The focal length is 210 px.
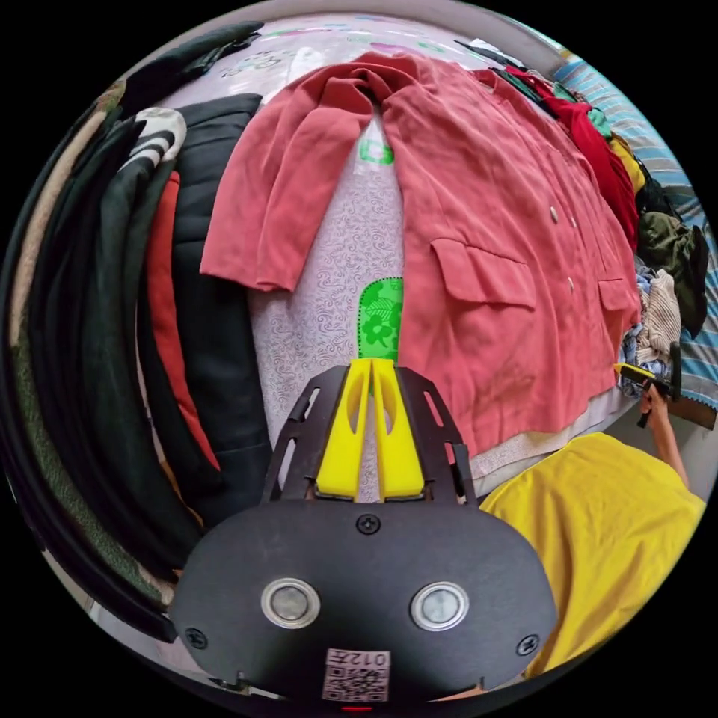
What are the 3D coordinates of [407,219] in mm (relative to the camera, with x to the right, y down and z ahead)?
(46, -141, 173)

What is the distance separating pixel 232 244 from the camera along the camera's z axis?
0.142 metres

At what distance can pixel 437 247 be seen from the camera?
0.567 feet

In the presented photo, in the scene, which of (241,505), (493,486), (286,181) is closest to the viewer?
(286,181)

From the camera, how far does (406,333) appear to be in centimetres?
17.9

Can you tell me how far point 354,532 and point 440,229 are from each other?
23.4cm

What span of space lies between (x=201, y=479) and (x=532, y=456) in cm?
45.3

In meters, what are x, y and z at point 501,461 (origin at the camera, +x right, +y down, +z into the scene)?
(0.207, 0.141, 0.248)

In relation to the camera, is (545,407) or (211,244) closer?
(211,244)

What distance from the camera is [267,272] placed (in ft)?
0.451

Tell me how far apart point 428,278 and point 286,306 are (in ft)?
0.444

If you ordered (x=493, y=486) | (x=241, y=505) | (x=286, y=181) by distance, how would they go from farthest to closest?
(x=493, y=486), (x=241, y=505), (x=286, y=181)

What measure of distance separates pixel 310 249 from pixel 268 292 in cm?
5.8

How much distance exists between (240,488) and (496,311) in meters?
0.339

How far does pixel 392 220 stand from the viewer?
18.0 centimetres

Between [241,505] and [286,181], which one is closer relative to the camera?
[286,181]

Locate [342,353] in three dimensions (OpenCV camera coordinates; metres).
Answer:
(-0.016, -0.010, 0.187)

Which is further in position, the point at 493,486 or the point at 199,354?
the point at 493,486

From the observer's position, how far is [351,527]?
0.149ft

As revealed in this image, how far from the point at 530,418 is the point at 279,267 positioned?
1.161 ft

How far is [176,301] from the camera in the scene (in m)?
0.142

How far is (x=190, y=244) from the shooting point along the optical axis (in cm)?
13.5

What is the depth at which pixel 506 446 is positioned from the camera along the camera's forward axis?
24.7 cm
